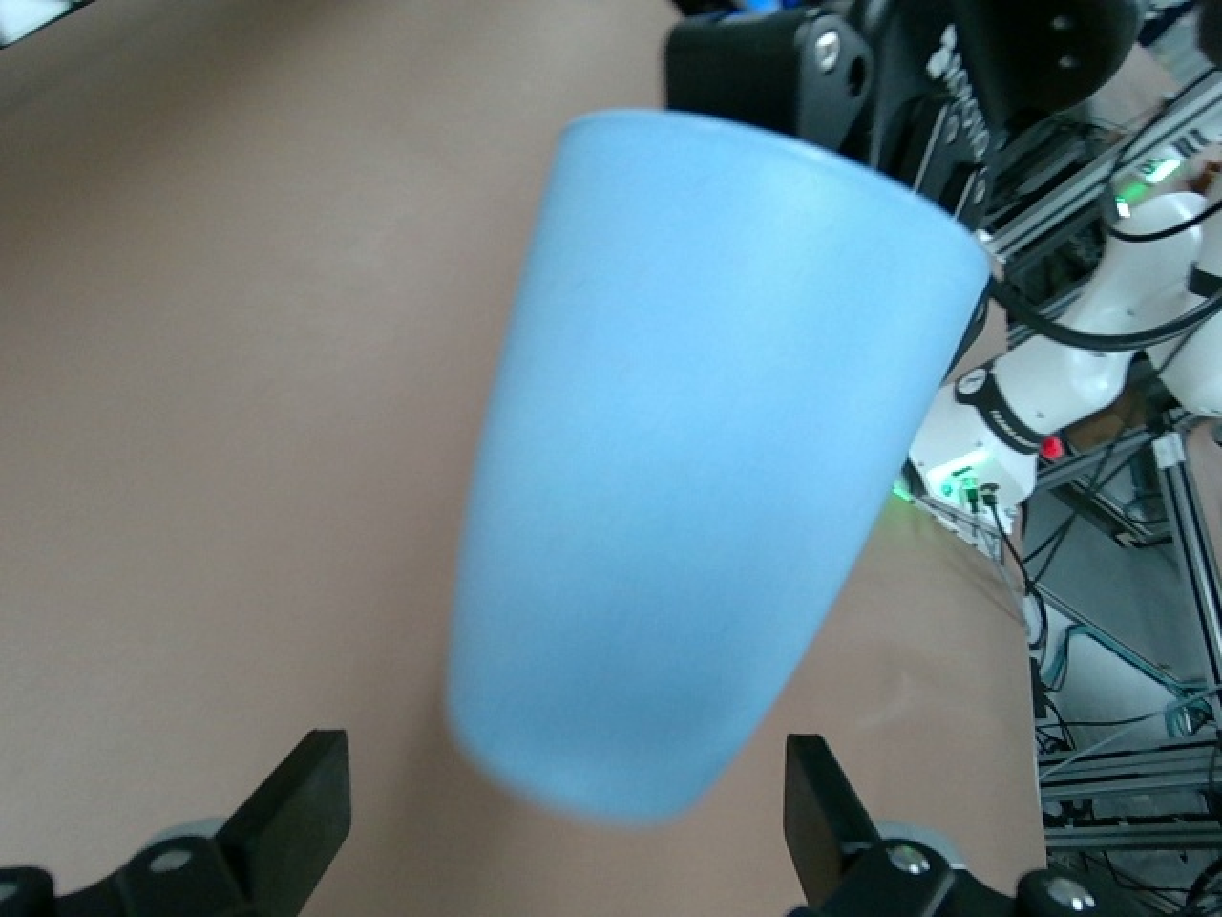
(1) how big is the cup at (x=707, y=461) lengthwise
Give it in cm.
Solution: It measures roughly 15.4 centimeters.
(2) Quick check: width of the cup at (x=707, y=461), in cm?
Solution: Approximately 9.3 centimeters.
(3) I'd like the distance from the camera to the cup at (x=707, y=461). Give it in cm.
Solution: About 14.9 centimeters.
